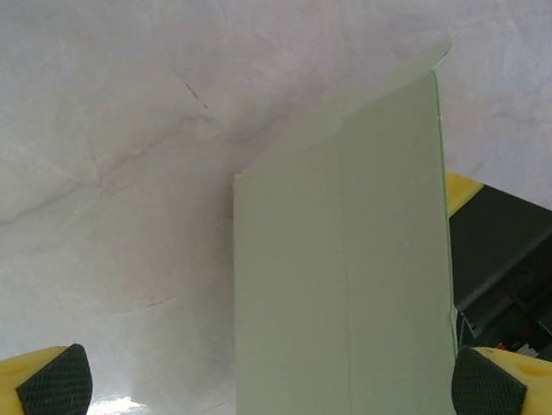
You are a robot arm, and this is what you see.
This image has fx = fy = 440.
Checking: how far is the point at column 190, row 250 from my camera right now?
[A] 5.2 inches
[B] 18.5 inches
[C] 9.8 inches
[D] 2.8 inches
C
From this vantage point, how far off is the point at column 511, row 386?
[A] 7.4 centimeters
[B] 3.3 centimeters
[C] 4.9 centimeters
A
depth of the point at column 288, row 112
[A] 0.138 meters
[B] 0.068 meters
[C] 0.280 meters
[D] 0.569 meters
C
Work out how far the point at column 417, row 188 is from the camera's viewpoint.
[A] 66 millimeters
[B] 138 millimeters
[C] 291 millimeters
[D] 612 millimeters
B
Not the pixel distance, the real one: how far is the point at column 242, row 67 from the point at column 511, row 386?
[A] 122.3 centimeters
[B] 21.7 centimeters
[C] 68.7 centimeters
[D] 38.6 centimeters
B
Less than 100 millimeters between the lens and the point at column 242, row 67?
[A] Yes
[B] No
B
